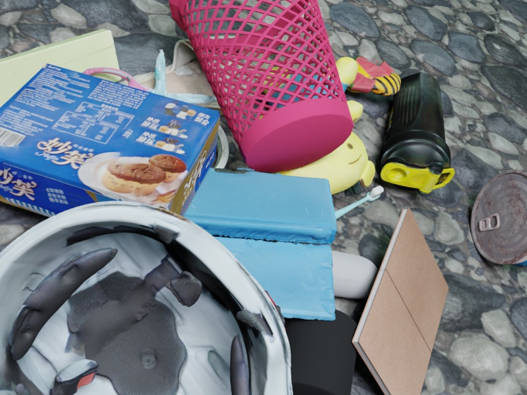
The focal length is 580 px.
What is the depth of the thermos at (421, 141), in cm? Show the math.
Edge pixels: (407, 75), (427, 194)
Real size parallel to the image plane ≈ 17.8 cm
Size in the image = √((427 − 407)² + (194 − 75)²) = 121 px
Distance = focal length × real size / size in the image = 580 × 17.8 / 121 = 85.3 cm
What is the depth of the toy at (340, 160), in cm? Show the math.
Edge pixels: (352, 58), (293, 176)
Real size parallel to the image plane ≈ 17.7 cm
Size in the image = √((352 − 293)² + (176 − 58)²) = 132 px
Distance = focal length × real size / size in the image = 580 × 17.7 / 132 = 77.8 cm
